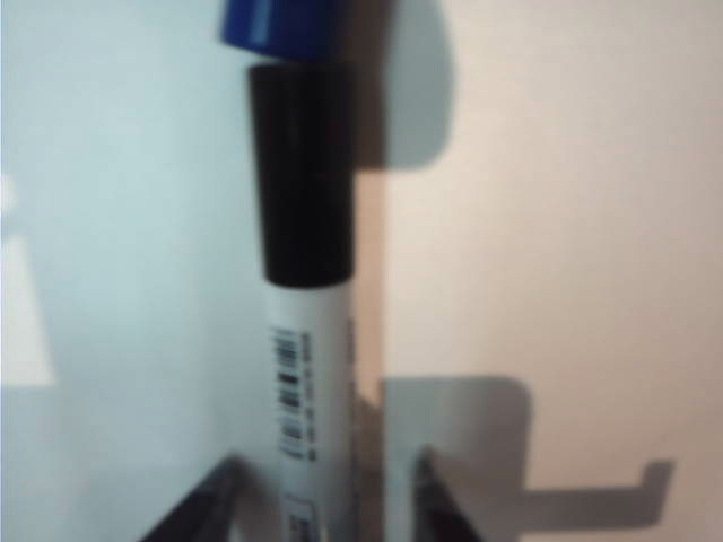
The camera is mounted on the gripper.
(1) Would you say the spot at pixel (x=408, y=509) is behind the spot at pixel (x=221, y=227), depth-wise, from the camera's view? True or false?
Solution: true
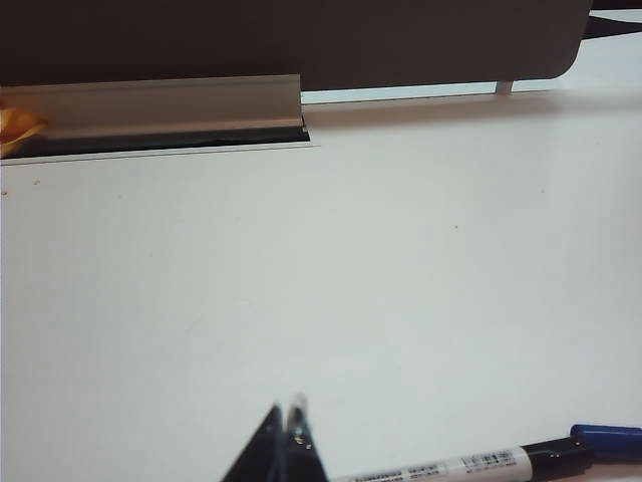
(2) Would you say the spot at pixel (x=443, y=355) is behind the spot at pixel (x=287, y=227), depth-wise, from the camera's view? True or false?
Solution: false
